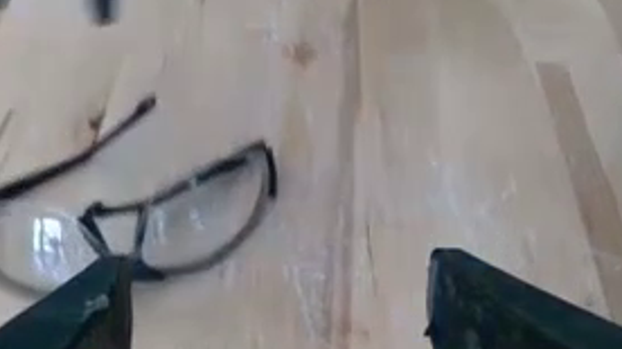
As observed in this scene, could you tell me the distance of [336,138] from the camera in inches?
14.01

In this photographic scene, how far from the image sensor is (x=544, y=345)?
0.080 metres

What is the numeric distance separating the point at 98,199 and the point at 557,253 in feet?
0.649

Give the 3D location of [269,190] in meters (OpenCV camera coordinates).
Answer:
(-0.020, 0.007, 0.333)

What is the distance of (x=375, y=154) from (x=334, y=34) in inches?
3.71

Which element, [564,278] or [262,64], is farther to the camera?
[262,64]

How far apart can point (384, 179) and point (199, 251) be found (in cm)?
9.0

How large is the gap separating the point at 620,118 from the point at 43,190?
27.1 centimetres

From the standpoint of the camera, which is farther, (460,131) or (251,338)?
(460,131)

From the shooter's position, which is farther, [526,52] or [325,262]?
[526,52]

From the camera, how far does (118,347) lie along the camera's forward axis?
9.0 centimetres

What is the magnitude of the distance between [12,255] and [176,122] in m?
0.106

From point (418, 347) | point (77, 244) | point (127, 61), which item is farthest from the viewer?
point (127, 61)

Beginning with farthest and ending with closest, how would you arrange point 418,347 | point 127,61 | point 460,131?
point 127,61 > point 460,131 > point 418,347

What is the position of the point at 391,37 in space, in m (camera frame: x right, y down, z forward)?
(0.042, -0.075, 0.409)

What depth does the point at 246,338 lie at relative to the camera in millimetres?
281

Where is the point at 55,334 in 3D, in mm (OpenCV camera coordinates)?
(-27, 17, 74)

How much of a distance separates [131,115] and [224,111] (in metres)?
0.048

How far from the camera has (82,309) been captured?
0.267 ft

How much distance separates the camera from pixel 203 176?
13.24 inches

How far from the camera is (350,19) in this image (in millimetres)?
421

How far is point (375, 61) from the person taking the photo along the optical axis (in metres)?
0.394

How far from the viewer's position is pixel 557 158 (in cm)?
34.3
